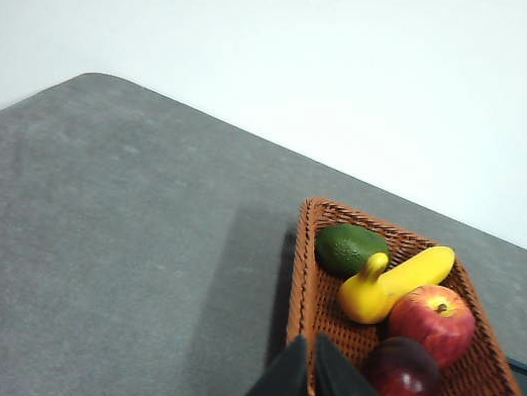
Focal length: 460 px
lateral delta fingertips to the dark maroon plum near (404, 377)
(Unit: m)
right by 0.063 metres

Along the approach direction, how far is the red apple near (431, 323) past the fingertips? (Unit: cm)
22.3 centimetres

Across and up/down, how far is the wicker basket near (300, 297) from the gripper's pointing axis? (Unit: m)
left by 0.009 metres; down by 0.090 metres

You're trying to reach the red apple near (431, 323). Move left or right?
right

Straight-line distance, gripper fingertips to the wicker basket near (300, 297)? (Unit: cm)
21.8 centimetres

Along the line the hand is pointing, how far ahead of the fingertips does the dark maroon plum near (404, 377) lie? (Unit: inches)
6.2 inches

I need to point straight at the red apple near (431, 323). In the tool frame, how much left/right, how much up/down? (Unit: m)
right by 0.097 metres; down by 0.127 metres

